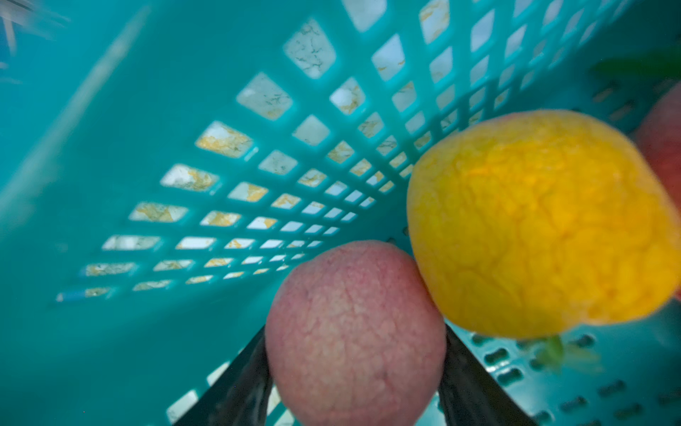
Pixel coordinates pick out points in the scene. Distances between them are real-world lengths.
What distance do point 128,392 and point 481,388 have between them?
10.1 centimetres

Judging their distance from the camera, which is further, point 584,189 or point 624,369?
point 624,369

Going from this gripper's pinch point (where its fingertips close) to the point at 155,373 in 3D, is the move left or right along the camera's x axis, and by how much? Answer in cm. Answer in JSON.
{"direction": "left", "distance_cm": 6.3}

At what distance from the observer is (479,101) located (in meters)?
0.084

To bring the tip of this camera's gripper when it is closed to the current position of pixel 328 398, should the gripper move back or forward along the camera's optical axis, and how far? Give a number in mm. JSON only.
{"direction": "back", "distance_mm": 30}

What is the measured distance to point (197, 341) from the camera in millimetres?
87

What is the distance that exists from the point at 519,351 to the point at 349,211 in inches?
3.60

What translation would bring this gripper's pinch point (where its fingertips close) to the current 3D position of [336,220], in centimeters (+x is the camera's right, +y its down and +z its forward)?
(-0.6, -4.3, 0.8)

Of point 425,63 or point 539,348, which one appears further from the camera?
point 539,348

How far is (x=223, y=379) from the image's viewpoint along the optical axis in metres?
0.065

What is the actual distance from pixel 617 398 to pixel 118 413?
171 mm

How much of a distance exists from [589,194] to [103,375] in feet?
0.434

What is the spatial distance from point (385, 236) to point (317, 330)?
2.32 inches

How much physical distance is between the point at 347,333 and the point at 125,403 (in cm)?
6.7

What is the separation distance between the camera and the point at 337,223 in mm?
108

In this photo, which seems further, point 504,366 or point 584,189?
point 504,366

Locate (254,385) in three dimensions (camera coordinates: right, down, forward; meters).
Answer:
(-0.030, 0.054, 0.074)

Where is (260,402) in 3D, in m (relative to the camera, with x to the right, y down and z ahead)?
(-0.031, 0.064, 0.080)

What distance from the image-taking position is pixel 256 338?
8.1 centimetres

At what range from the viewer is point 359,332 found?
2.68 inches

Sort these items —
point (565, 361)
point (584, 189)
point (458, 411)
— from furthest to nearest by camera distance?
point (565, 361), point (458, 411), point (584, 189)

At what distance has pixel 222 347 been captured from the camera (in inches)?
3.63

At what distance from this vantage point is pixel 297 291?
7.6cm

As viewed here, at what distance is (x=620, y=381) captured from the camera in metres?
0.092

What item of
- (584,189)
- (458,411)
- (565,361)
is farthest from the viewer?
(565,361)

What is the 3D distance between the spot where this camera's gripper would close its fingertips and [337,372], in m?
0.031

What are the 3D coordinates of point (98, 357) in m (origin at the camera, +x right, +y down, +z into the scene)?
(-0.072, 0.042, 0.068)
